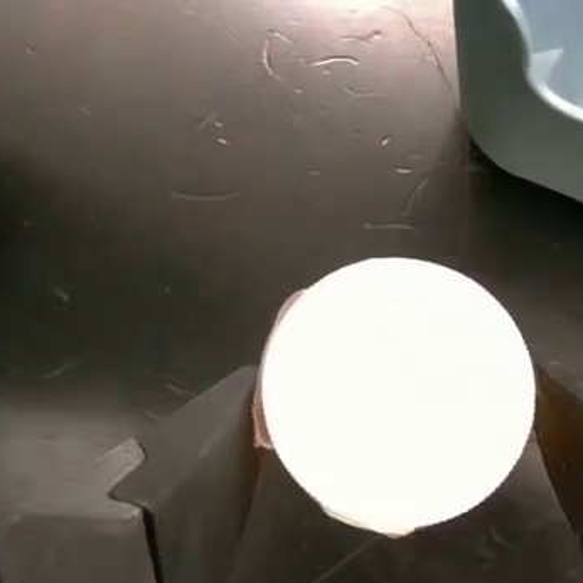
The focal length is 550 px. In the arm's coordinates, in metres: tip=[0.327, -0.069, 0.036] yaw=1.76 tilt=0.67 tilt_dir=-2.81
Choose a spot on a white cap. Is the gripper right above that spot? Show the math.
White cap: at (400, 386)
Where the gripper would land: (409, 394)
Error right in the image: about -0.001 m
Error up in the image: about -0.002 m
Image right, in the arm's axes = (cos(yaw), sin(yaw)) = (cos(1.76), sin(1.76)) = (-0.188, 0.982)
Image up, in the arm's axes = (-sin(yaw), cos(yaw)) = (-0.982, -0.188)
Move = error right * image right + error up * image up = -0.001 * (-0.188, 0.982) + (-0.002) * (-0.982, -0.188) = (0.002, -0.001) m
Goal = tip + move = (0.327, -0.069) + (0.002, -0.001) = (0.329, -0.070) m
Distance to move = sqrt(0.002^2 + (-0.001)^2) = 0.002 m
Lined up (within 0.02 m)? 0.002 < 0.02, so yes
